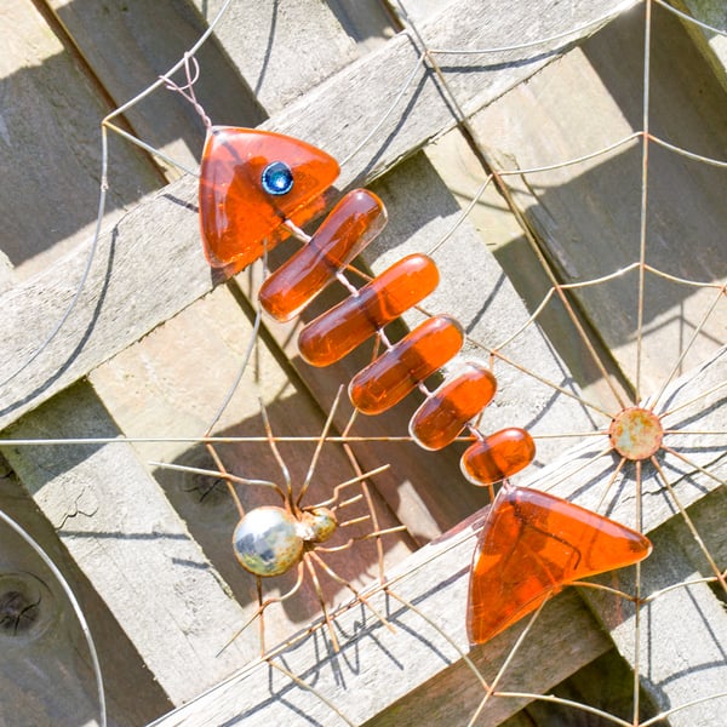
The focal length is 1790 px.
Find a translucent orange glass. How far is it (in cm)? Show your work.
Pixel: (539, 555)
Opposite edges: (469, 594), (612, 521)
Apparent size = sqrt((612 - 469)^2 + (594 - 521)^2) = 161 px
Physical size: about 7.6 cm
Distance = focal length * physical size / apparent size = 1790 * 7.6 / 161 = 84.5 cm
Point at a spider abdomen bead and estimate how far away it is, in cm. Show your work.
Pixel: (268, 541)
Opposite edges: (233, 547), (301, 534)
Apparent size = sqrt((301 - 233)^2 + (547 - 534)^2) = 69 px
Physical size: about 3.1 cm
Distance = focal length * physical size / apparent size = 1790 * 3.1 / 69 = 80.4 cm
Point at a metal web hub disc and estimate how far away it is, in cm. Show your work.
Pixel: (636, 433)
Opposite edges: (611, 424), (660, 441)
Apparent size = sqrt((660 - 611)^2 + (441 - 424)^2) = 52 px
Physical size: about 2.6 cm
Distance = focal length * physical size / apparent size = 1790 * 2.6 / 52 = 89.5 cm
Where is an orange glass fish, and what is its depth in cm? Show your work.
Pixel: (290, 199)
Opposite edges: (213, 126), (570, 580)
Apparent size = sqrt((570 - 213)^2 + (580 - 126)^2) = 578 px
Physical size: about 26.9 cm
Distance = focal length * physical size / apparent size = 1790 * 26.9 / 578 = 83.3 cm
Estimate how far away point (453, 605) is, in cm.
85.6
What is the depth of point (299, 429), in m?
0.943
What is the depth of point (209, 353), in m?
0.932
